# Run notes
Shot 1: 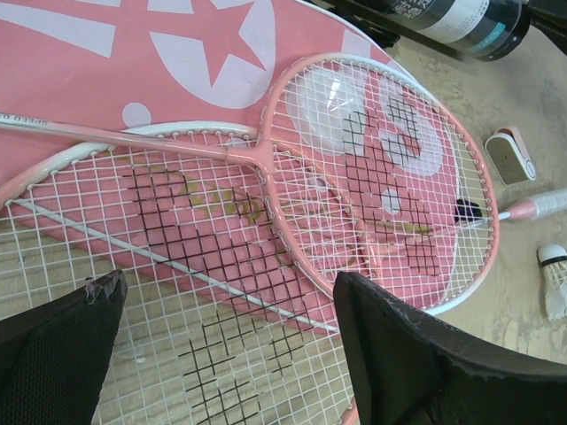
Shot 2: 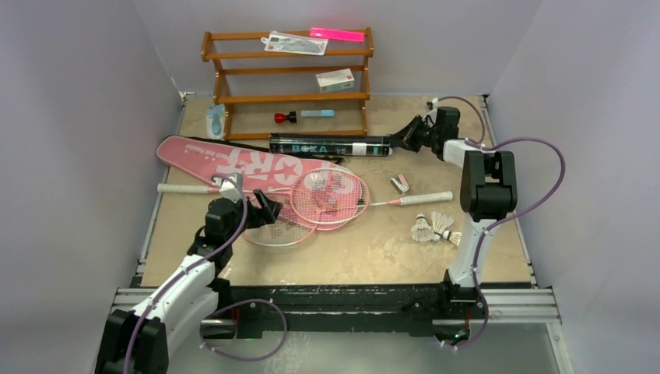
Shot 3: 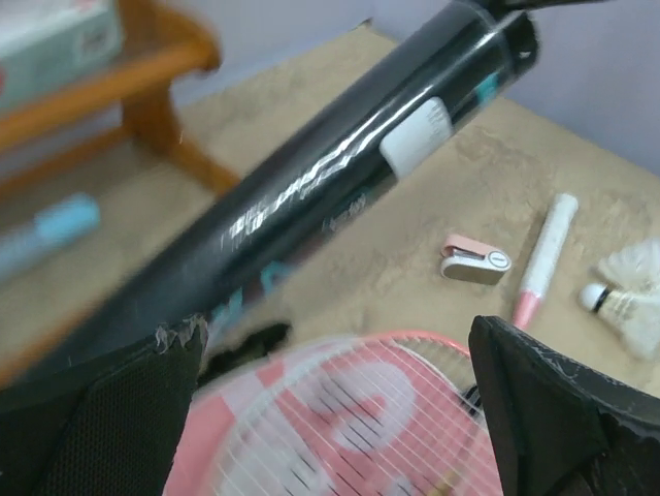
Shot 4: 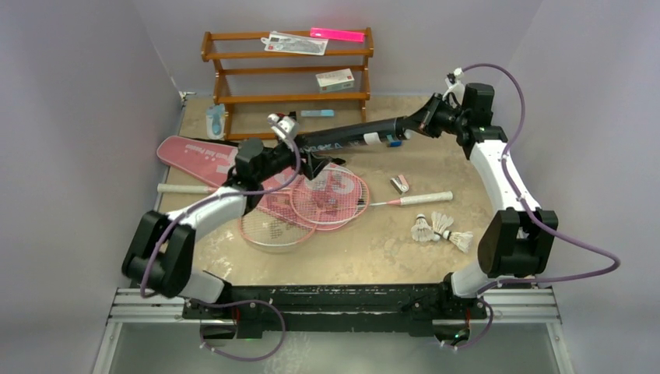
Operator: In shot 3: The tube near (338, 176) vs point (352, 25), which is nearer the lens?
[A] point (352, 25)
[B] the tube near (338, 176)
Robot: B
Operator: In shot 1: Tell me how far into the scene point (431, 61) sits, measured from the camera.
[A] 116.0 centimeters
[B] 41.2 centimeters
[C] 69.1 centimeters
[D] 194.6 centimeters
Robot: B
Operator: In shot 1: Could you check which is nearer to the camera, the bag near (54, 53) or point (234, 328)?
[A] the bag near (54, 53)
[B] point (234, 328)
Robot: A
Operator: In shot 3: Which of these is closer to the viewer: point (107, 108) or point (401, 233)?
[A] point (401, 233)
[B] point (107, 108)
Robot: B
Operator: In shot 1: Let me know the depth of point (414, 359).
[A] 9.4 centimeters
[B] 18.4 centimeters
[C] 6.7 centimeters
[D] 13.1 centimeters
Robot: A
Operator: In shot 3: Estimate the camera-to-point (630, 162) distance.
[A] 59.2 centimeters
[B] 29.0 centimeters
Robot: A
